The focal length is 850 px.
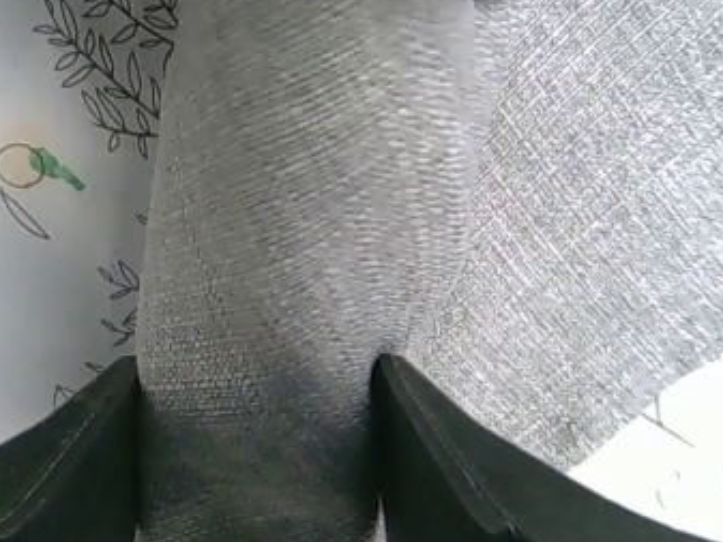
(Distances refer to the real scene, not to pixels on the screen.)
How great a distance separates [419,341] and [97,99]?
0.07 metres

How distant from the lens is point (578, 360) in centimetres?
17.4

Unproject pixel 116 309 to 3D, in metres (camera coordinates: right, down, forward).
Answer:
(-0.046, 0.007, 0.153)

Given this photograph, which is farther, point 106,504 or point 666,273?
point 666,273

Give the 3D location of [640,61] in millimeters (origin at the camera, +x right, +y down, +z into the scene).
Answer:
(48, -37, 153)

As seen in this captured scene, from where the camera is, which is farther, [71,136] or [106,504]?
[71,136]

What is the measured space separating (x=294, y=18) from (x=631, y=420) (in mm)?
114

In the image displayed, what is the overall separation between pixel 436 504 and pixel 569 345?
83mm

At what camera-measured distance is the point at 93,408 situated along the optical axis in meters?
0.11

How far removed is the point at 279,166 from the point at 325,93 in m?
0.01

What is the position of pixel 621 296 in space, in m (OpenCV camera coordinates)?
(0.050, 0.005, 0.170)

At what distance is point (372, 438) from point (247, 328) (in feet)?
0.10

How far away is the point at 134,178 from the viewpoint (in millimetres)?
145

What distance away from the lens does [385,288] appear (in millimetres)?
132

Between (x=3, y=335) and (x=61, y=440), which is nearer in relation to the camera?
(x=61, y=440)

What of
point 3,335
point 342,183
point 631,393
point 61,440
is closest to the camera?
point 61,440

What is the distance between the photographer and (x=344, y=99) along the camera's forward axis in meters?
0.12

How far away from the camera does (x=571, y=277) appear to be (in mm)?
166

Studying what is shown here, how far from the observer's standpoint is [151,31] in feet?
0.45

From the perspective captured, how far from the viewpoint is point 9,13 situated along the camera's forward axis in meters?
0.13

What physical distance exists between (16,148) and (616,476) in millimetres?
140

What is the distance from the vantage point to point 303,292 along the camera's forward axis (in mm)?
126

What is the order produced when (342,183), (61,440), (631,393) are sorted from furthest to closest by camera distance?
1. (631,393)
2. (342,183)
3. (61,440)
